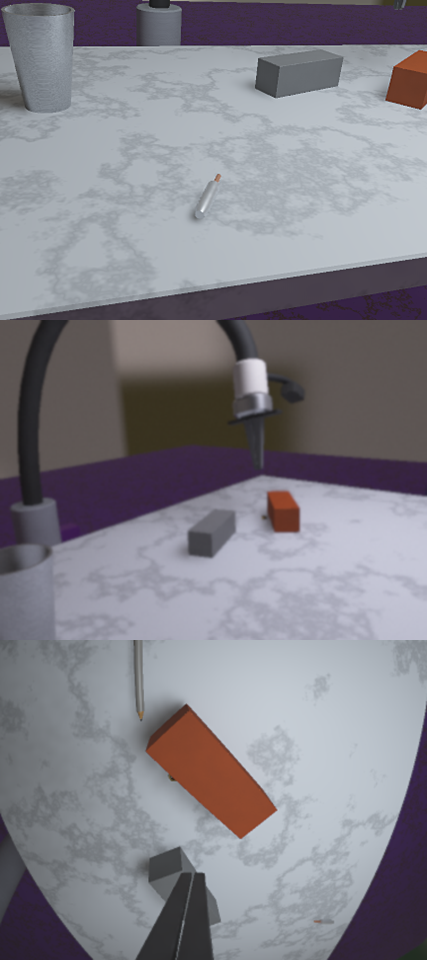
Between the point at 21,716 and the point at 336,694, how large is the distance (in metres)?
0.309

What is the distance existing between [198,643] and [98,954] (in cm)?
49.8

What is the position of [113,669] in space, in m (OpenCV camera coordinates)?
(-0.085, -0.107, 0.181)

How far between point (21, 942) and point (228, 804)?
2.171 m

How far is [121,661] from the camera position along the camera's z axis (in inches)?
7.01

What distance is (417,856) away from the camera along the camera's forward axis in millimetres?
1534

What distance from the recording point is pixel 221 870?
304mm

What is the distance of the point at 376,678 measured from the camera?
212 millimetres

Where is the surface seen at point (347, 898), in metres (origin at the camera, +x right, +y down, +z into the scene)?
(0.244, 0.186, 0.400)

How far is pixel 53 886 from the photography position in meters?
0.282

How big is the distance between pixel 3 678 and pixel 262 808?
0.273m

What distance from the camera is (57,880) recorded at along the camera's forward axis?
0.277 m

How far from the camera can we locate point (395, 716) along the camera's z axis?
236 millimetres

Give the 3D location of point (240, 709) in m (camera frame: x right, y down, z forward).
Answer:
(0.023, -0.080, 0.214)

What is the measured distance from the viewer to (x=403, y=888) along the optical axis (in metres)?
1.743

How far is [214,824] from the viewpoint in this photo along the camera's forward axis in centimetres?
26.9
